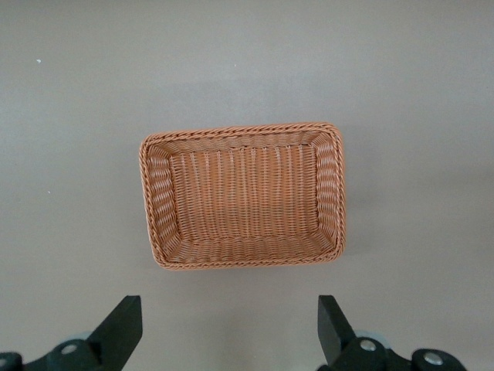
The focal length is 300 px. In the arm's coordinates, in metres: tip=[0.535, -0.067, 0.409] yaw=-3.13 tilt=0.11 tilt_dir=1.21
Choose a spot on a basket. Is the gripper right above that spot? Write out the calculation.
Basket: pixel (242, 196)
Spot straight below the gripper: (252, 180)
Error right in the picture ~ -0.018 m
Error up in the picture ~ -0.030 m
Picture right, in the arm's axes = (cos(yaw), sin(yaw)) = (cos(-3.13), sin(-3.13)) = (-1.000, -0.012)
Picture up, in the arm's axes = (-sin(yaw), cos(yaw)) = (0.012, -1.000)
Move = error right * picture right + error up * picture up = -0.018 * (-1.000, -0.012) + (-0.030) * (0.012, -1.000) = (0.018, 0.030) m
New position = tip + move = (0.535, -0.067) + (0.018, 0.030) = (0.553, -0.037) m
Length of the move = sqrt(0.018**2 + 0.030**2) = 0.035 m
Lined up (within 0.02 m)? 0.035 >= 0.02, so no
